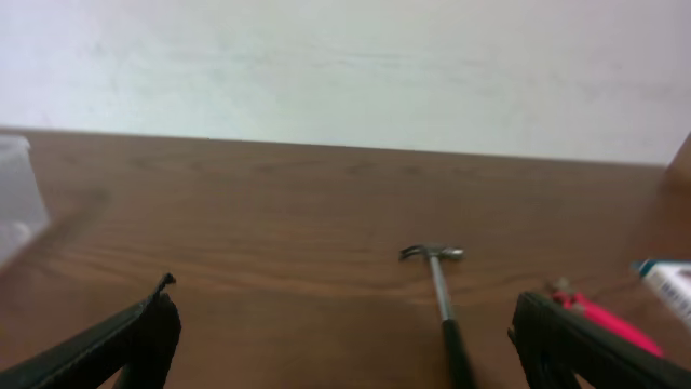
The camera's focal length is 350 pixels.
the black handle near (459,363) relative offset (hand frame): right by 8.6 centimetres, then down by 15.2 centimetres, then forward by 11.2 centimetres
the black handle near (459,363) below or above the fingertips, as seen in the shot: below
